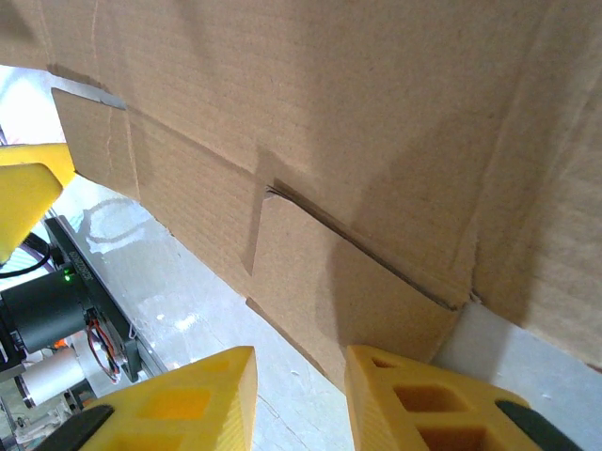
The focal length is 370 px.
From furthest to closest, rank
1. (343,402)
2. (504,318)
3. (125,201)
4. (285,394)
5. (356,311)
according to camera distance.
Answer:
(125,201)
(285,394)
(343,402)
(356,311)
(504,318)

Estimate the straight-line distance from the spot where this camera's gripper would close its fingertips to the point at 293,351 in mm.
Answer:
29

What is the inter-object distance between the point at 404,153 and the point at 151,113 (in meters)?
0.103

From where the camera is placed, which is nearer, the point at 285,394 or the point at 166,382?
the point at 166,382

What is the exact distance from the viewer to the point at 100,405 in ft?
0.210

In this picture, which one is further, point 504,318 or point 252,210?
point 252,210

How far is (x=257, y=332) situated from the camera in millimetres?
134

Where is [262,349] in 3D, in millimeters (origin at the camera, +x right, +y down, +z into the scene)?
(-12, 45, 136)

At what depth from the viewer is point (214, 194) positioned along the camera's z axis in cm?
11.9

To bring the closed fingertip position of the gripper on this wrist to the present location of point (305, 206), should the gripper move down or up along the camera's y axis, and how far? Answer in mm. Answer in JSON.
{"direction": "up", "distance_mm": 40}

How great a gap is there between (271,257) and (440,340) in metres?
0.051

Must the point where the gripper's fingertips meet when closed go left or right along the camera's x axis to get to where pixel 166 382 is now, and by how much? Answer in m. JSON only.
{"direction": "left", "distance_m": 0.027}

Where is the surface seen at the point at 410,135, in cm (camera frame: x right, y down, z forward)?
(1.9, -1.6, 6.3)

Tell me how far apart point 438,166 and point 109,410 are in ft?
0.227

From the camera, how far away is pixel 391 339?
8.2 cm

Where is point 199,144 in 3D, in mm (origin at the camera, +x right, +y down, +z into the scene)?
(-30, -26, 115)

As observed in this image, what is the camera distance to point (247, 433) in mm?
80

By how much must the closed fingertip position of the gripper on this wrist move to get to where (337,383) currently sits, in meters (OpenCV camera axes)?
(0.010, 0.009, 0.012)

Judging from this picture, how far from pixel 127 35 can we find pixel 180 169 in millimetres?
49

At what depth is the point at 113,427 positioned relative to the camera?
0.058 metres

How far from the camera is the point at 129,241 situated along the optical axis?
0.704 ft

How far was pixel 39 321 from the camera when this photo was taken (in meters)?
0.313

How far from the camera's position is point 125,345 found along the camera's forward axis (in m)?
0.296

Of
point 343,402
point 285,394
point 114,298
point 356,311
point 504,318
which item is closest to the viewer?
point 504,318

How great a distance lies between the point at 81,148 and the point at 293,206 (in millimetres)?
160
